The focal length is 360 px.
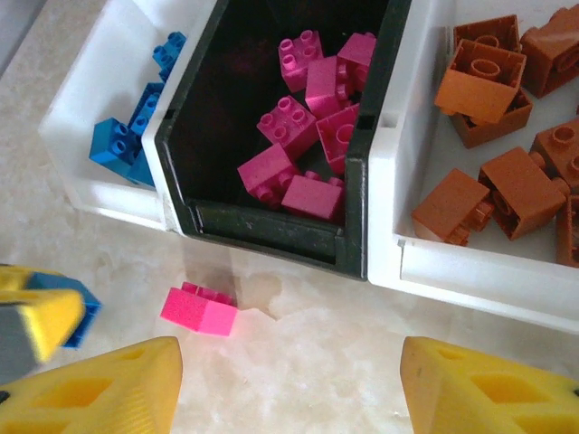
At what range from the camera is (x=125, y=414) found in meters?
0.06

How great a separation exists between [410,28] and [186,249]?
197 mm

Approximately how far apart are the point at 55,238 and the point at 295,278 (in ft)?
0.81

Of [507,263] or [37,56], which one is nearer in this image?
[507,263]

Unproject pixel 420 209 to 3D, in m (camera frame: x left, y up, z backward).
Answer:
(-0.061, 0.005, -0.167)

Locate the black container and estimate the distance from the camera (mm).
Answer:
(263, 227), 192 mm

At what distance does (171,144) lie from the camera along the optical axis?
0.637ft

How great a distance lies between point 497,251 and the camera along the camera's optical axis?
177 millimetres

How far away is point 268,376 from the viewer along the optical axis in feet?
0.67

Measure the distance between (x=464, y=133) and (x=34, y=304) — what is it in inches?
9.53

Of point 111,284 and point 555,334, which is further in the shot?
point 111,284

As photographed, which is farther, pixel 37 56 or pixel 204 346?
pixel 37 56

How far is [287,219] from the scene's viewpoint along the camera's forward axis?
18.4 cm

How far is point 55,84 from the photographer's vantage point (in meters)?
0.43

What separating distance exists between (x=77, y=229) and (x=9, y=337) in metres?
0.16

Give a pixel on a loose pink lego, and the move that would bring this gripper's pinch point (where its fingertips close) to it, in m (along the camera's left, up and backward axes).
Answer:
(199, 309), offset (0.052, -0.015, -0.107)

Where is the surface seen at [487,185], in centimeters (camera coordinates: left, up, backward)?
(-9.6, 1.7, -17.1)

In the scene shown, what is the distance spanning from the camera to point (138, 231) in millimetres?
286

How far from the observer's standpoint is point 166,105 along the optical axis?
0.660ft
